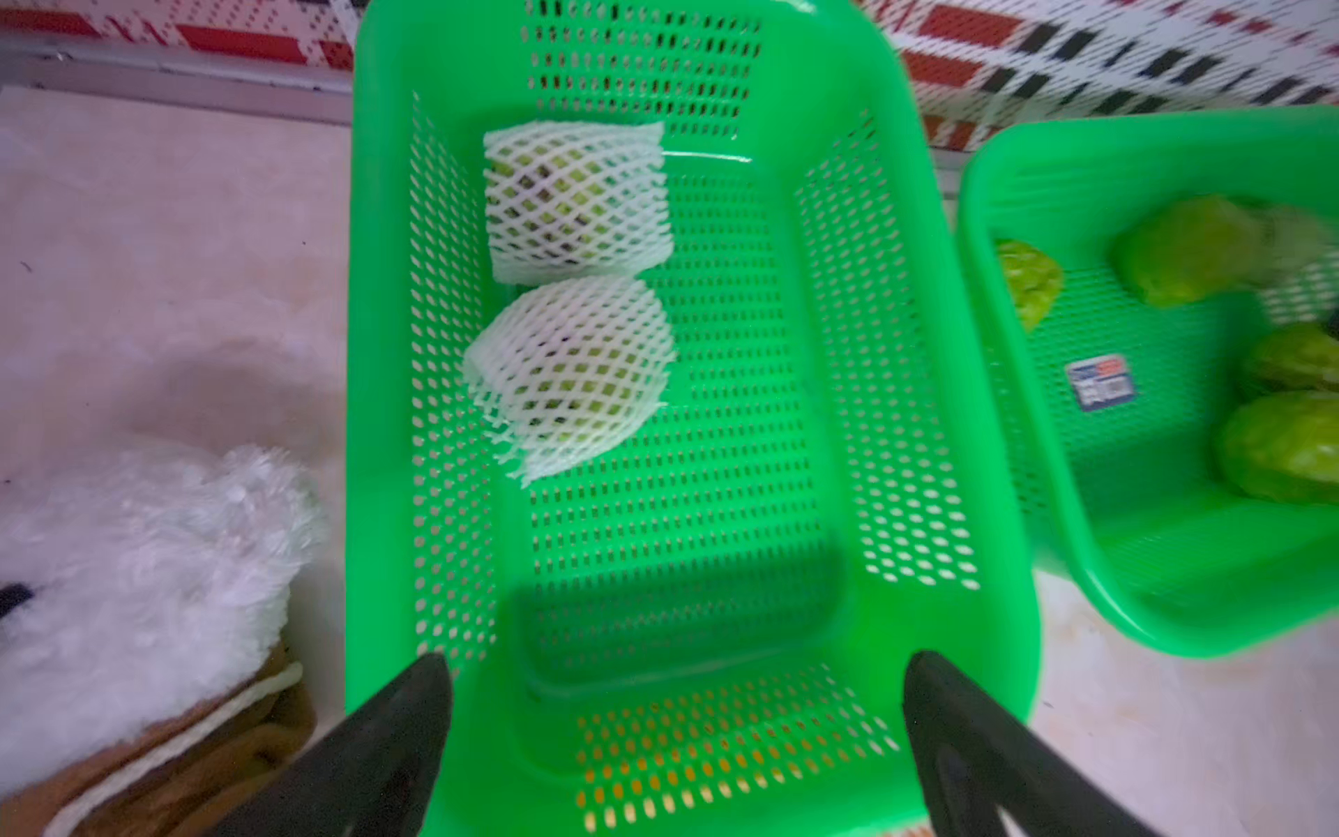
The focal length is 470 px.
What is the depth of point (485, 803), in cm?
16.7
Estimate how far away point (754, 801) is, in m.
0.174
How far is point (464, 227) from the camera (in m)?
0.250
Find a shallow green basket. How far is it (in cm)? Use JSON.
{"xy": [676, 612], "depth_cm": 26.5}
